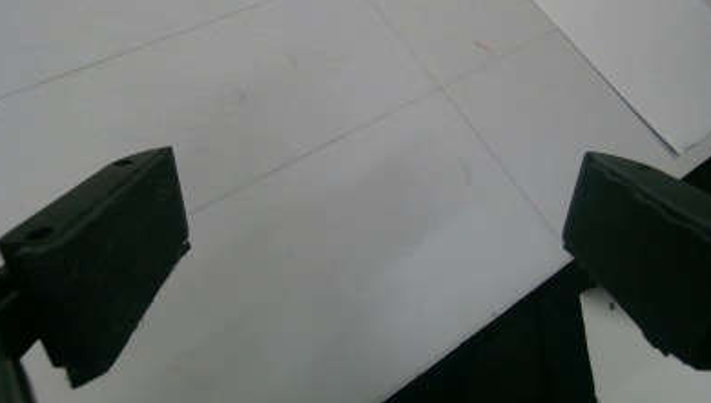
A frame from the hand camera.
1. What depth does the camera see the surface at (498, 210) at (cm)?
19.2cm
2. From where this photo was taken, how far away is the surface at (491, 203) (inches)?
7.6in
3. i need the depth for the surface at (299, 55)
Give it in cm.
20.8cm
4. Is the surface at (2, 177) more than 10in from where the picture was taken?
no
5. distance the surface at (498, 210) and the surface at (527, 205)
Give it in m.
0.016m
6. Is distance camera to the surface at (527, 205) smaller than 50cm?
yes
